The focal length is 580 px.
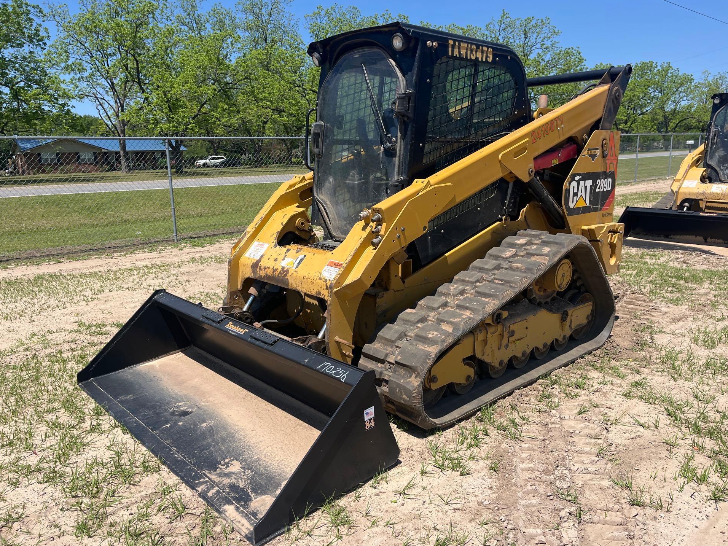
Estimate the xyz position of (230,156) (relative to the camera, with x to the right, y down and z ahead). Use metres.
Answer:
(-3.29, -2.86, 14.21)

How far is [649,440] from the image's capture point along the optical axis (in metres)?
3.60

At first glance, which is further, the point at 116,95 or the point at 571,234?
the point at 116,95

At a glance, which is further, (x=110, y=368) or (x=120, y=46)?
(x=120, y=46)

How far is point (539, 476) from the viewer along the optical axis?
3.24 m

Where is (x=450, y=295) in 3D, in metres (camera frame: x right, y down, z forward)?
(0.60, 0.16, 3.95)

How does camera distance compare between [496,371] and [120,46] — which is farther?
[120,46]

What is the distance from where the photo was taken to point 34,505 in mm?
3070

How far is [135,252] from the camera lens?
10.2m

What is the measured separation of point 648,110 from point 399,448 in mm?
70059

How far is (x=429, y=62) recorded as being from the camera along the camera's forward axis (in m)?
4.10

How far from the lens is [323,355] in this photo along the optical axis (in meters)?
3.34

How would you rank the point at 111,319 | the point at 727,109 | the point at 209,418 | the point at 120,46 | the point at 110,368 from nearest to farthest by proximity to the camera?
the point at 209,418
the point at 110,368
the point at 111,319
the point at 727,109
the point at 120,46

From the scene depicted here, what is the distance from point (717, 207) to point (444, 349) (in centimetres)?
916

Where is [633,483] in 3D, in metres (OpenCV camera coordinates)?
(1.48, 1.16, 3.15)

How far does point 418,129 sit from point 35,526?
10.9ft

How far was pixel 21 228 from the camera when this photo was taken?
12.7 metres

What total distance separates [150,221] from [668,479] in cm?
1326

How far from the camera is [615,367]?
4727 mm

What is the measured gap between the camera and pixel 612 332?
556cm

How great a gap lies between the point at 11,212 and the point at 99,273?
23.8ft

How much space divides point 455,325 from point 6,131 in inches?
1407

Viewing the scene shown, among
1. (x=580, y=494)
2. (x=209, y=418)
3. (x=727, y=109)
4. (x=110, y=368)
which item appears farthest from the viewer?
(x=727, y=109)
